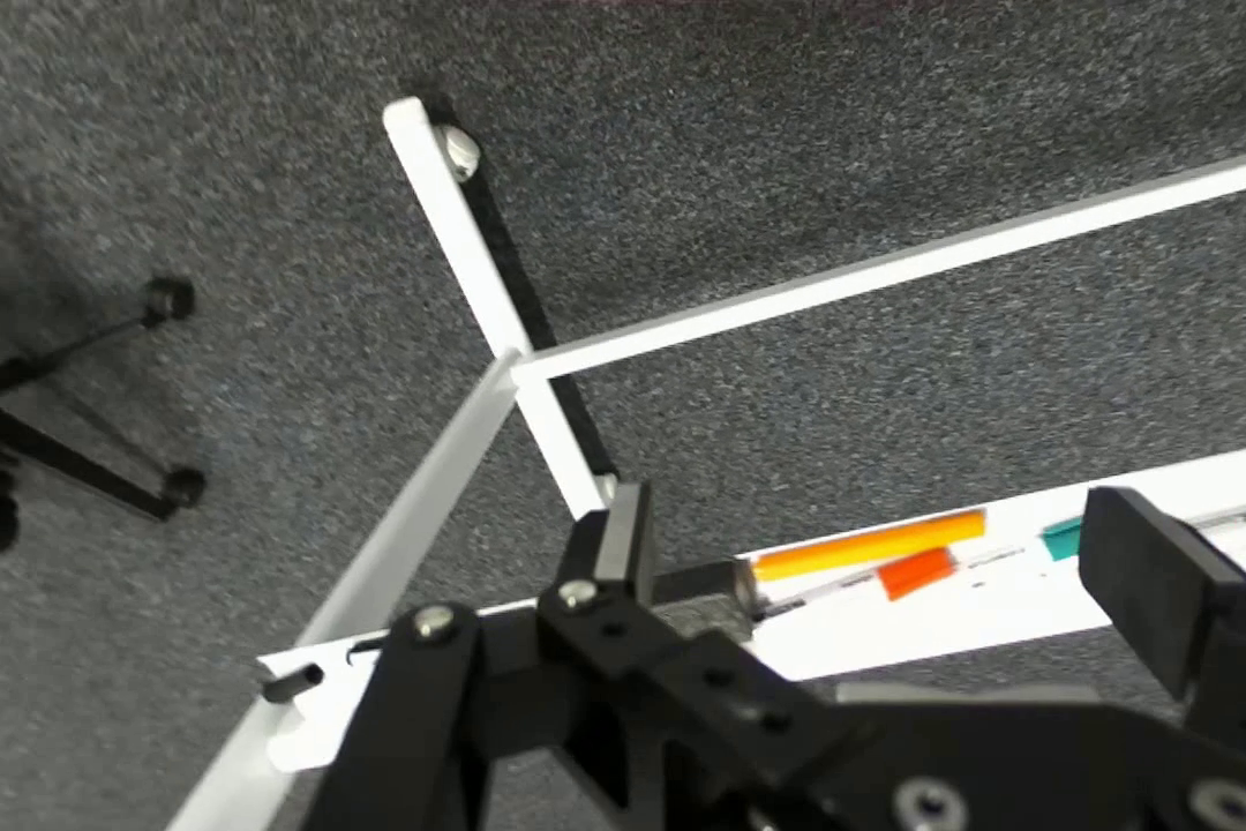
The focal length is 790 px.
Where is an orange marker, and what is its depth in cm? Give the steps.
Pixel: (912, 538)
Opposite edges: (753, 572), (984, 523)
Size in pixels = √((984 - 753)² + (572 - 523)²) = 236 px
Actual size ≈ 13.8 cm
Depth = focal length · actual size / size in pixels = 790 · 13.8 / 236 = 46.2 cm
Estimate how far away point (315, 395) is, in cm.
136.9
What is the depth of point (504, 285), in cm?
124.8
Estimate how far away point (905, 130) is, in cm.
110.5
